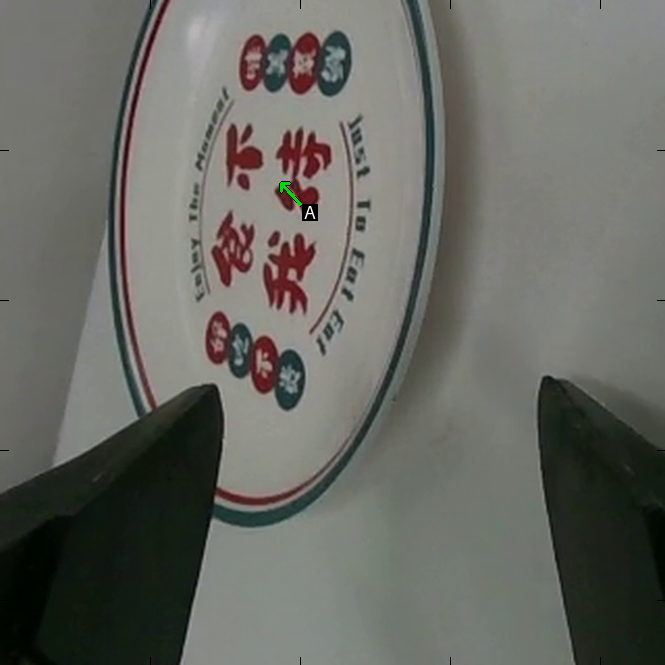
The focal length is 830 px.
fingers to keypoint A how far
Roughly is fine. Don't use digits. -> ninety-five millimetres
